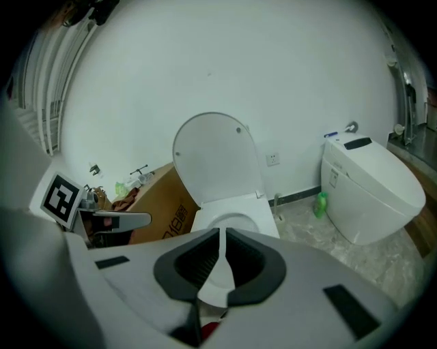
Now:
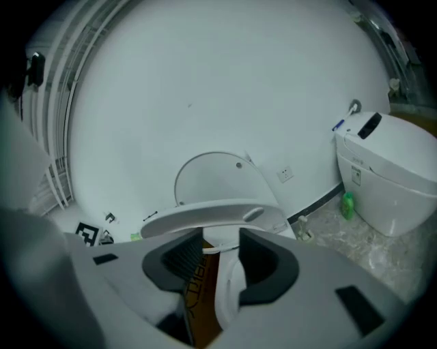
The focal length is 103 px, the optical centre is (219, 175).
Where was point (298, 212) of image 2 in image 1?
[275, 198]
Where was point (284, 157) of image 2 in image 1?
[276, 143]
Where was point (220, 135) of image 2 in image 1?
[227, 107]
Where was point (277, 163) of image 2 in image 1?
[269, 147]
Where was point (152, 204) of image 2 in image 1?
[143, 159]
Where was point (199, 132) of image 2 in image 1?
[209, 99]
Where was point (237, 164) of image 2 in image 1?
[237, 129]
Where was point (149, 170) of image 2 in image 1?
[151, 124]
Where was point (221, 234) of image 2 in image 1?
[206, 191]
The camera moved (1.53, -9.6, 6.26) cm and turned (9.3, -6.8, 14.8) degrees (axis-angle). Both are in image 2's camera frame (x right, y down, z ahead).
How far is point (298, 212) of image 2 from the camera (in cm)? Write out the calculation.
Match in image 1: (275, 198)
Lens distortion: too large to triangulate
Estimated depth: about 62.6 cm
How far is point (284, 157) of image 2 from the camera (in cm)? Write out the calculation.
Match in image 1: (276, 143)
Lens distortion: too large to triangulate
Estimated depth: about 50.5 cm
